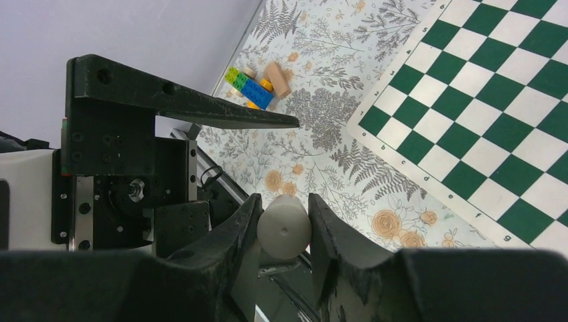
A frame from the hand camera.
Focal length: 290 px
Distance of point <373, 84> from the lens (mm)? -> 454 millimetres
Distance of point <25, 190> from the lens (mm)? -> 146 millimetres
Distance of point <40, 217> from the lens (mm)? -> 147 millimetres
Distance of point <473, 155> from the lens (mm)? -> 361 millimetres
